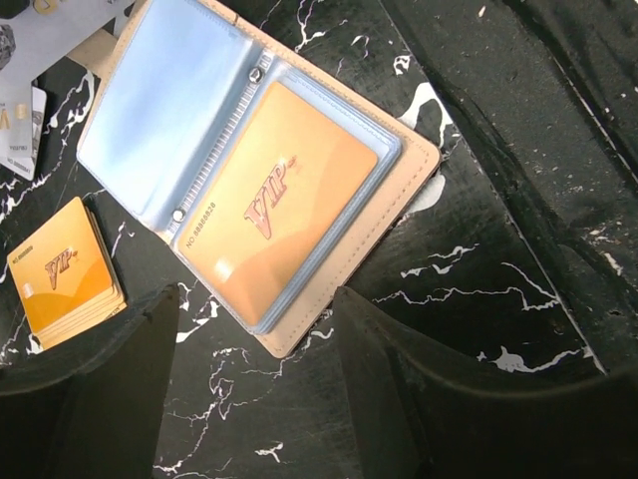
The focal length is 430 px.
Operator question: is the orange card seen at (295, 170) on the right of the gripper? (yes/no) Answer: Yes
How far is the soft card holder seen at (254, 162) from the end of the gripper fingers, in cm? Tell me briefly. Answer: 5.6 cm from the fingertips.
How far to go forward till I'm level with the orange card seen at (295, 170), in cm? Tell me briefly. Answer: About 4.5 cm, forward only.
